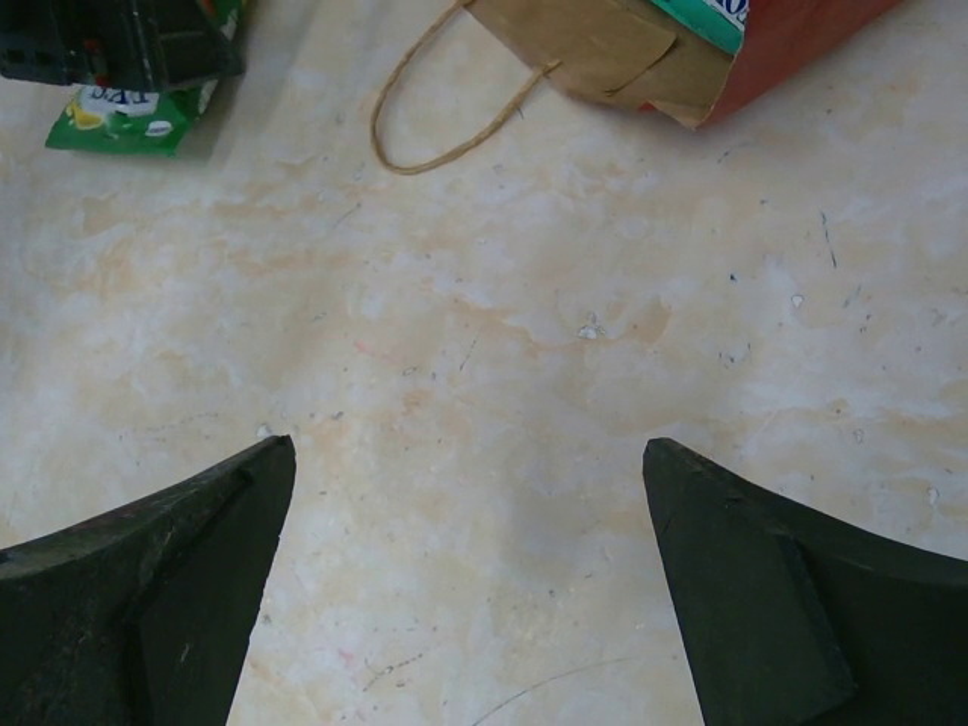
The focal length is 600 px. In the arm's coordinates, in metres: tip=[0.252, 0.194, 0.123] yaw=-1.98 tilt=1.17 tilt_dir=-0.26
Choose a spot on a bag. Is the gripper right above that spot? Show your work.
Bag: pixel (623, 53)
Where the gripper would land: (556, 483)
Error right in the picture ≈ 0.041 m
Error up in the picture ≈ 0.192 m
Picture right, in the arm's axes = (cos(yaw), sin(yaw)) = (cos(-1.98), sin(-1.98)) = (-0.398, -0.917)
Picture up, in the arm's axes = (-sin(yaw), cos(yaw)) = (0.917, -0.398)
Move = error right × picture right + error up × picture up = 0.041 × (-0.398, -0.917) + 0.192 × (0.917, -0.398) = (0.160, -0.114) m
Target = tip + move = (0.252, 0.194) + (0.160, -0.114) = (0.412, 0.080) m
Length of the move = √(0.160² + (-0.114)²) = 0.196 m
Lined up (within 0.02 m)? 0.196 ≥ 0.02, so no
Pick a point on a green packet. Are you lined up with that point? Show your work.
Green packet: pixel (106, 120)
Where the gripper would land: (556, 483)
Error right in the picture ≈ -0.259 m
Error up in the picture ≈ 0.215 m
Picture right, in the arm's axes = (cos(yaw), sin(yaw)) = (cos(-1.98), sin(-1.98)) = (-0.398, -0.917)
Picture up, in the arm's axes = (-sin(yaw), cos(yaw)) = (0.917, -0.398)
Move = error right × picture right + error up × picture up = -0.259 × (-0.398, -0.917) + 0.215 × (0.917, -0.398) = (0.300, 0.152) m
Target = tip + move = (0.252, 0.194) + (0.300, 0.152) = (0.552, 0.346) m
Length of the move = √(0.300² + 0.152²) = 0.336 m
Lined up (within 0.02 m)? 0.336 ≥ 0.02, so no
